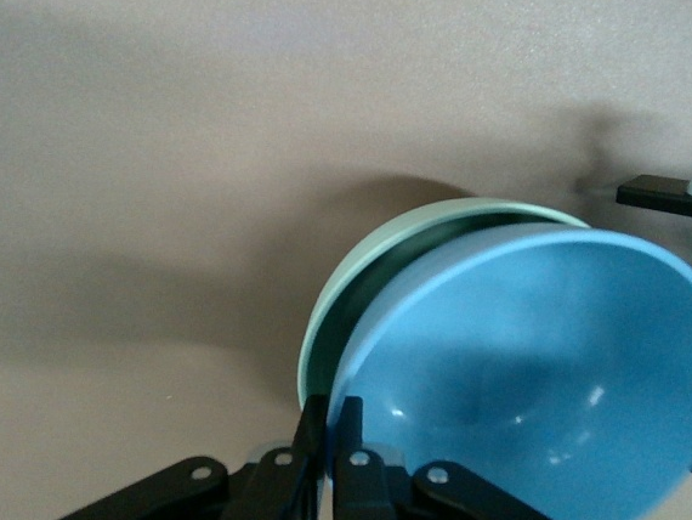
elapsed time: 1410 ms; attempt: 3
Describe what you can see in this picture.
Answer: A blue bowl and a pale green bowl sit one against the other on a plain, light greyish-beige surface, with soft shadows beside them. The black fingers of a gripper reach in from the bottom at the rims. Part of a dark object shows at the right edge.
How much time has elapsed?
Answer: 1410 ms have elapsed.
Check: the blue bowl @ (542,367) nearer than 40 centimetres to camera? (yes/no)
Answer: Yes.
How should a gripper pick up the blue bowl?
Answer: Pinch it gently by the rim and keep it steady as you lift.
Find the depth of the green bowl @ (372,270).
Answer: 18 centimetres.
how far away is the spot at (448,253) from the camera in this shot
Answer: 14 centimetres.
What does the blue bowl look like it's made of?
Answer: It looks like smooth, slightly shiny plastic.
